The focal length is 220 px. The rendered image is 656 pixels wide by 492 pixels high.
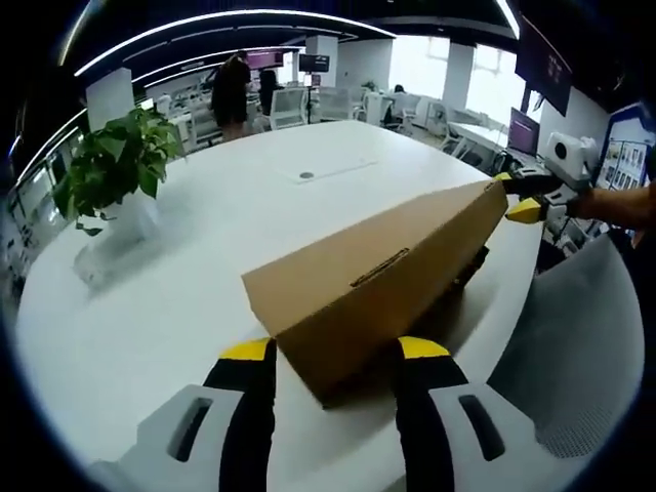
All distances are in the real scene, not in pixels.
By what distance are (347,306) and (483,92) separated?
547.7 centimetres

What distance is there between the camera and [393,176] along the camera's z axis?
23.79 inches

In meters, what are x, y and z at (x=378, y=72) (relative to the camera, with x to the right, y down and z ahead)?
(1.180, -4.726, 4.509)

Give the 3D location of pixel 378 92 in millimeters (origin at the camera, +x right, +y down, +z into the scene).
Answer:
(921, -3248, 3778)

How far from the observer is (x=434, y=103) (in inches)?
150.76

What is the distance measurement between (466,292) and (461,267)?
241 millimetres

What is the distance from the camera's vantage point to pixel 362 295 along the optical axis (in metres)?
0.093

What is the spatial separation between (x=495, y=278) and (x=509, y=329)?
11.3 cm

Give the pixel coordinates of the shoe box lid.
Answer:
(379,269)

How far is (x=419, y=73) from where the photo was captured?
3823 mm

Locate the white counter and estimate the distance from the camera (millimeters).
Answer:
(205,256), 348 millimeters

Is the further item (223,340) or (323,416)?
(223,340)

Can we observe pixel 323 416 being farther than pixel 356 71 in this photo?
No

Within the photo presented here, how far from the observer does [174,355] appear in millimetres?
211

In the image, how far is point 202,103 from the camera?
2.055m

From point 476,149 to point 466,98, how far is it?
273.5 cm

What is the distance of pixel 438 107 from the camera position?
3831 mm

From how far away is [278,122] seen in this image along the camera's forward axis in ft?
7.613

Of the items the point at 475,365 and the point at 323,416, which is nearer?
the point at 323,416
